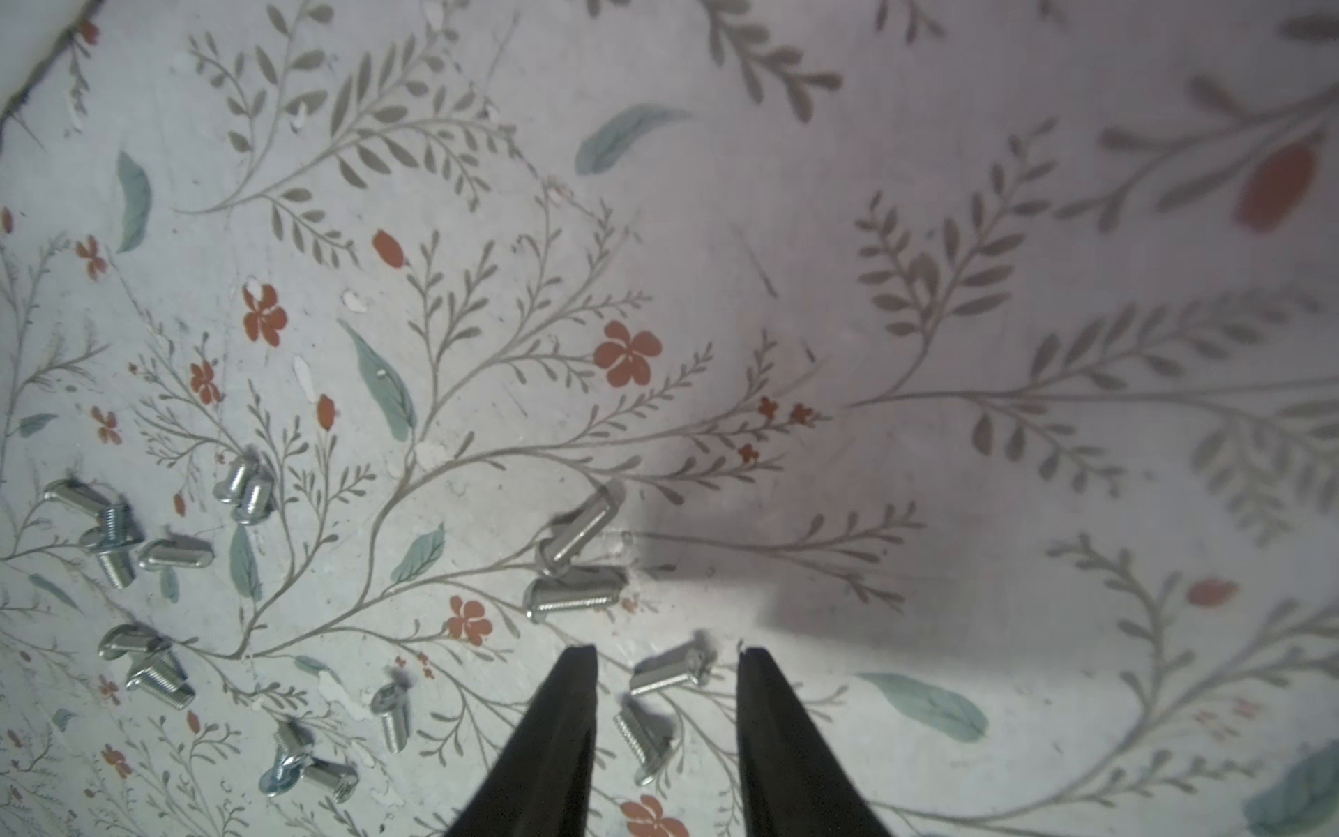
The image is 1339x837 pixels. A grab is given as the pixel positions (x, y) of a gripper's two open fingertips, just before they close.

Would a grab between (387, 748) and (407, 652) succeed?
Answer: No

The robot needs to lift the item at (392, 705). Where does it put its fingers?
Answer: [[352, 691], [446, 717]]

